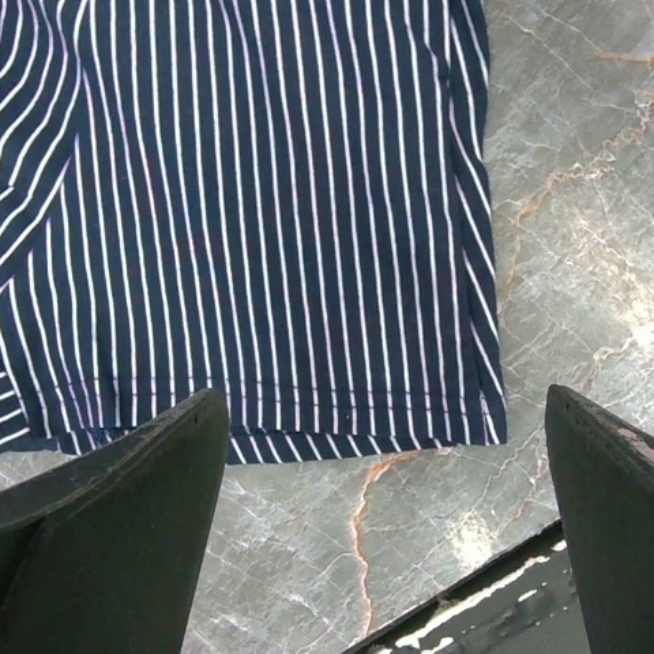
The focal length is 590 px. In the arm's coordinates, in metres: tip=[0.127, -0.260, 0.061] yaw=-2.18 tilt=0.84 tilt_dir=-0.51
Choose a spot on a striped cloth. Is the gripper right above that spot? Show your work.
Striped cloth: at (147, 205)
Where the gripper would land: (402, 377)
Gap right in the image: about -0.086 m
Gap up in the image: about 0.059 m
Image right, in the arm's axes = (cos(yaw), sin(yaw)) = (cos(-2.18), sin(-2.18)) = (-0.572, -0.820)
Image up, in the arm's axes = (-sin(yaw), cos(yaw)) = (0.820, -0.572)
Move = gap right * image right + gap up * image up = -0.086 * (-0.572, -0.820) + 0.059 * (0.820, -0.572) = (0.098, 0.037) m
New position = tip + move = (0.127, -0.260) + (0.098, 0.037) = (0.225, -0.223) m
Distance to move = sqrt(0.098^2 + 0.037^2) = 0.105 m
Lined up (within 0.02 m)? 0.105 >= 0.02, so no
